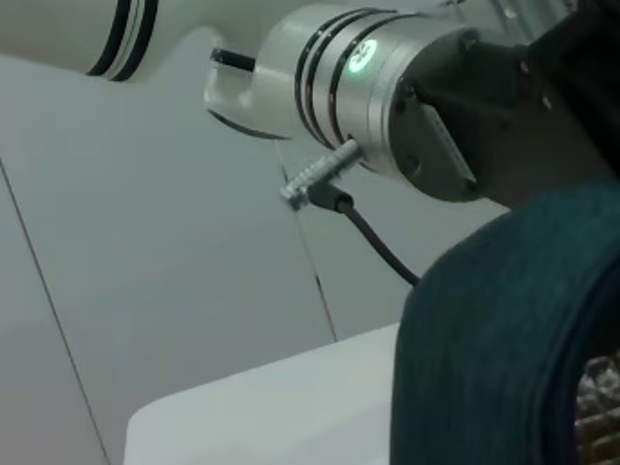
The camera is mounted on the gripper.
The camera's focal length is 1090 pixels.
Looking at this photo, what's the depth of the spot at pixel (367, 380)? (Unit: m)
Approx. 0.687 m

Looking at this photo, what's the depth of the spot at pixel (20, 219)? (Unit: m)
Approx. 1.517 m

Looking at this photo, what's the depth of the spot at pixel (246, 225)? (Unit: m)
Approx. 1.514 m

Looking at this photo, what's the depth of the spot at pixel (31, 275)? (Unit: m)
Approx. 1.533 m

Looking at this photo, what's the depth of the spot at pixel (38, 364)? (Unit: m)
Approx. 1.567 m

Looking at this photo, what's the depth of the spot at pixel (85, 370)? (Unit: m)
Approx. 1.568 m

